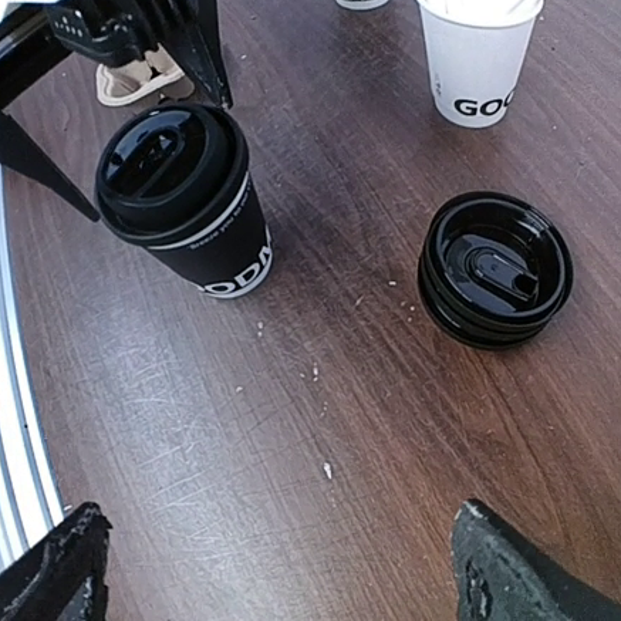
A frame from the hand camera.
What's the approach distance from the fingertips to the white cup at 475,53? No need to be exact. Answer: About 24 centimetres.
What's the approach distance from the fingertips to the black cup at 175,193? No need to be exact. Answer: About 16 centimetres.
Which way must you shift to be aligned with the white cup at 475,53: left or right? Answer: Right.
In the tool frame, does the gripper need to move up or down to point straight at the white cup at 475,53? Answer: Up.
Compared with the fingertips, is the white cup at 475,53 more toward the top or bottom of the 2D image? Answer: Top.
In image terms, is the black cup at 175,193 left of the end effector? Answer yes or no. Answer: Yes.
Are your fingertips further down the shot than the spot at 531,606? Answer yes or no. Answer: No.
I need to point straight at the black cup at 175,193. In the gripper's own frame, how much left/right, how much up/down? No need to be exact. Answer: Left 5 centimetres, up 3 centimetres.
